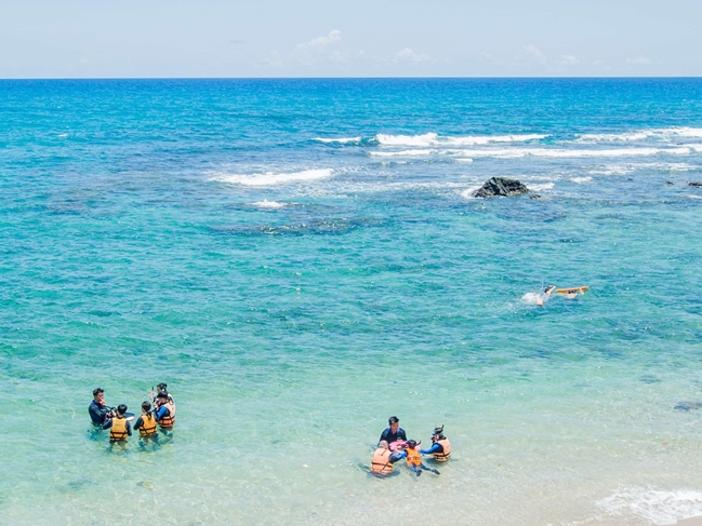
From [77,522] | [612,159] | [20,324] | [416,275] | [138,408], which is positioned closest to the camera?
[77,522]

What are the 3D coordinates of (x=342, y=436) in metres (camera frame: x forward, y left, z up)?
(18.43, 0.21, -3.69)

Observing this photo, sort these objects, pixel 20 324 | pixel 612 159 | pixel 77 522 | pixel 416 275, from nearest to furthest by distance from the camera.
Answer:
pixel 77 522, pixel 20 324, pixel 416 275, pixel 612 159

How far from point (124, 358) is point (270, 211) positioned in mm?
20313

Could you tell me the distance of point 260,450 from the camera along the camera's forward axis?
57.8 ft

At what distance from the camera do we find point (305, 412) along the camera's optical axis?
19559 millimetres

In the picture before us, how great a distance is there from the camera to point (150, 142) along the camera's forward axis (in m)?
74.1

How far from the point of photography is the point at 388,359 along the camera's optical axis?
23.1 meters

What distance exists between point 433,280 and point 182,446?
48.5 ft

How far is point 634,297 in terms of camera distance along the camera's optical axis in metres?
29.7

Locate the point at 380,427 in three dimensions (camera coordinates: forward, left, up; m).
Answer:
(19.01, -0.60, -3.57)

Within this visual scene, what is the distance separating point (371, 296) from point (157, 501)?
13986 mm

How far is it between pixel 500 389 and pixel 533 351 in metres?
3.14

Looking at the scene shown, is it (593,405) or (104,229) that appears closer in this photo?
(593,405)

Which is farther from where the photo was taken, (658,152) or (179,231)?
(658,152)

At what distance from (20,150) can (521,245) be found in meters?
44.6

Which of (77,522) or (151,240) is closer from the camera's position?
(77,522)

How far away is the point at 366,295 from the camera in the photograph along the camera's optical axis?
28644 millimetres

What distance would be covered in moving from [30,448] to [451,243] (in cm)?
2256

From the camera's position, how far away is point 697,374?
23.0 meters

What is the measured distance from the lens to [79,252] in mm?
32462

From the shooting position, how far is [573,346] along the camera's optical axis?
24.7 metres

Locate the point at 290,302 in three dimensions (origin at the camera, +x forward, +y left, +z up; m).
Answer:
(27.45, 1.95, -1.27)
